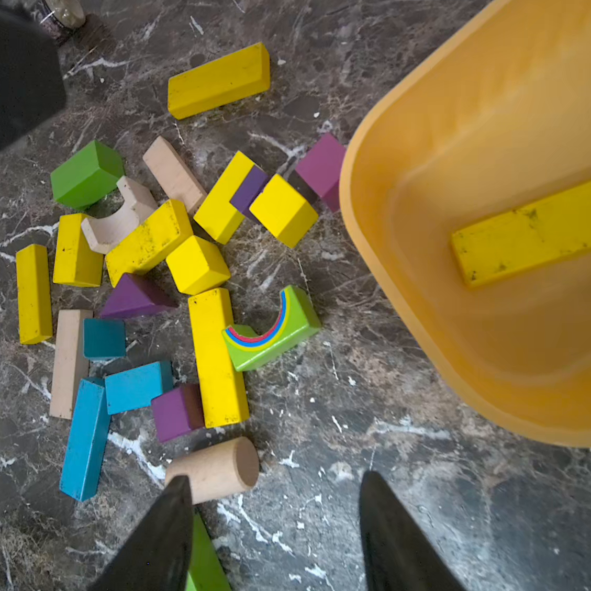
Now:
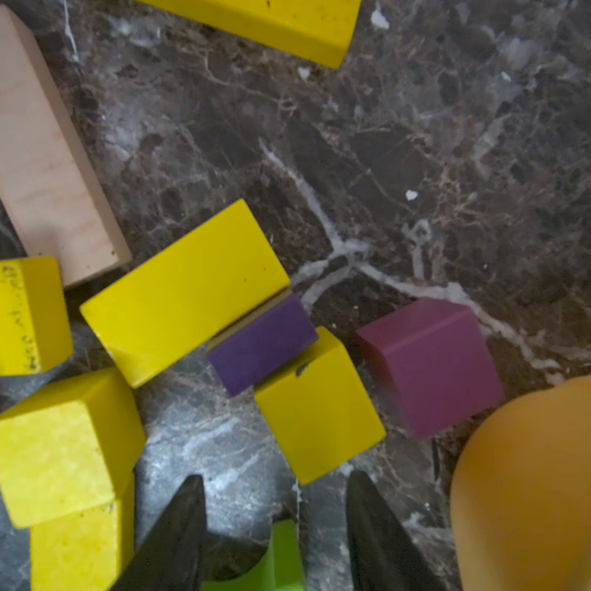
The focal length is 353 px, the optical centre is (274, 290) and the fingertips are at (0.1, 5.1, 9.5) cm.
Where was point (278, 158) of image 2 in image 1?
[256, 134]
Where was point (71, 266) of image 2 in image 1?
[188, 204]
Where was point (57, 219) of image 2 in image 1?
[181, 190]
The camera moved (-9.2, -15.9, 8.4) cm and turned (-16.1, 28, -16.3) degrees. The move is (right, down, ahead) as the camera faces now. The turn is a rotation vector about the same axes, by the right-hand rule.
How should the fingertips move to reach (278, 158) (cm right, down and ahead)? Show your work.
In image 1: (256, 134)
Lens distortion: small
With the camera's turn undone = (256, 134) rotated by (16.1, -28, 16.3) degrees = (123, -69)
Disparity in y = -69 - 158 = -227 px
Pixels from centre = -69 - 290 = -359 px
Depth = (focal length * move down - pixels from centre * move ahead) / disparity = (353 * (-15.9) - (-359) * 8.4) / (-227) = (-5612.7 - (-3015.6)) / (-227) = -2597.1 / (-227) = 11.4 cm
Right of the camera ~ 0.1 cm
Down from the camera ~ -4.0 cm
From the fingertips = (right, down, depth) - fingertips = (0.1, -4.0, 11.4) - (0.1, 5.1, 9.5) = (0.0, -9.1, 1.9) cm
Would the fingertips close on that exact spot? no
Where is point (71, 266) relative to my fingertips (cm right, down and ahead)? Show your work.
In image 1: (188, 204)
Lens distortion: small
With the camera's turn undone = (188, 204) rotated by (16.1, -28, 16.3) degrees = (-9, -24)
Disparity in y = -24 - 266 = -290 px
Pixels from centre = -24 - 290 = -314 px
Depth = (focal length * move down - pixels from centre * move ahead) / disparity = (353 * (-15.9) - (-314) * 8.4) / (-290) = (-5612.7 - (-2637.6)) / (-290) = -2975.1 / (-290) = 10.3 cm
Right of the camera = (x - centre x) * depth / focal length = (71 - 274) * 10.3 / 353 = -5.9 cm
Down from the camera = (y - centre y) * depth / focal length = (266 - 290) * 10.3 / 353 = -0.7 cm
From the fingertips = (right, down, depth) - fingertips = (-5.9, -0.7, 10.3) - (0.1, 5.1, 9.5) = (-6.0, -5.8, 0.8) cm
Would the fingertips close on that exact spot? no
